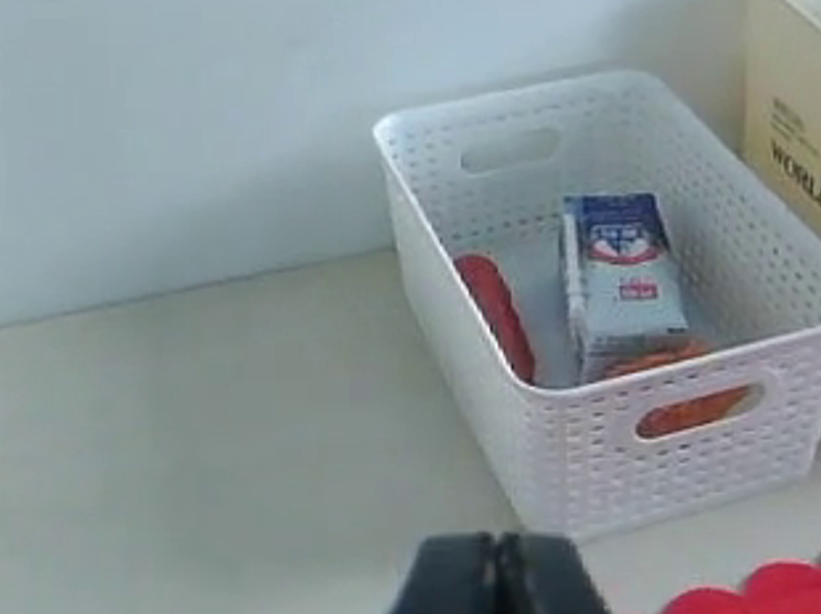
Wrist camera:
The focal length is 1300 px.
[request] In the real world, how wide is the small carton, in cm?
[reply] 5.0 cm.
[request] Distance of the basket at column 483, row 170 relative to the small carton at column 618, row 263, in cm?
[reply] 9.9 cm.
